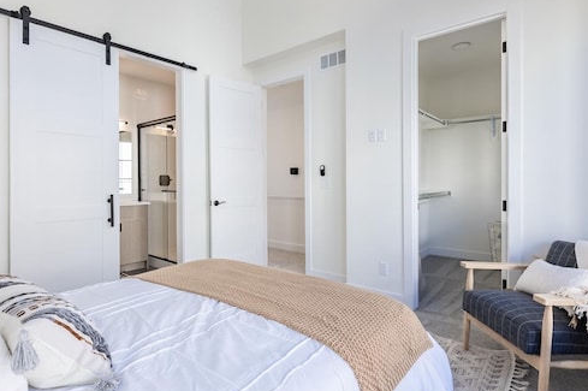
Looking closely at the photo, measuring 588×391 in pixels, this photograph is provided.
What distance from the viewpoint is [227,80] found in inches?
151

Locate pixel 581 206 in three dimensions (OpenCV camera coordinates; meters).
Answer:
(1.88, 0.07, 2.18)

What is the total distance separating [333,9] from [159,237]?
339cm

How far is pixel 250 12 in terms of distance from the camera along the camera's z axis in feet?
13.4

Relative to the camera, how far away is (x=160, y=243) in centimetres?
446

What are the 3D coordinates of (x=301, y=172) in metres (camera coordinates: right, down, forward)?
(0.13, -0.39, 5.75)

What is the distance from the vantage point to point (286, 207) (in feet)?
19.5

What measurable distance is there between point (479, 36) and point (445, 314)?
2.90 m

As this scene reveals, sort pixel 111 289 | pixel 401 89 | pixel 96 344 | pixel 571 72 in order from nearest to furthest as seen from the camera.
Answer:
pixel 96 344, pixel 111 289, pixel 571 72, pixel 401 89

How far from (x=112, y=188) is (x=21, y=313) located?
217 centimetres

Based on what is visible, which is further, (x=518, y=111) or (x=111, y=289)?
(x=518, y=111)

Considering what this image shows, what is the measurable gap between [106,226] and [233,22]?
2730 millimetres

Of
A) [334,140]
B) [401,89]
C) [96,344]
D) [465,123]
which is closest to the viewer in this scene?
[96,344]

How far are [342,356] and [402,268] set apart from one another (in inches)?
80.8

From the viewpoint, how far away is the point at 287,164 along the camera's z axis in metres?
5.87

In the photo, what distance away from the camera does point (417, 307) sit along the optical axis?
299cm

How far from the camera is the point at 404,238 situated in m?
2.97

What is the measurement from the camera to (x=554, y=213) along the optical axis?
2.27m

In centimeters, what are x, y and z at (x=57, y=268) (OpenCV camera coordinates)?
(-181, 56, 272)

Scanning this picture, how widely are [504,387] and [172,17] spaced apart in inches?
160

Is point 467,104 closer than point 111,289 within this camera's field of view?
No

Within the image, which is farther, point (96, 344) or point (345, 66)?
point (345, 66)

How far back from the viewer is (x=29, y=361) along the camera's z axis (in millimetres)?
866
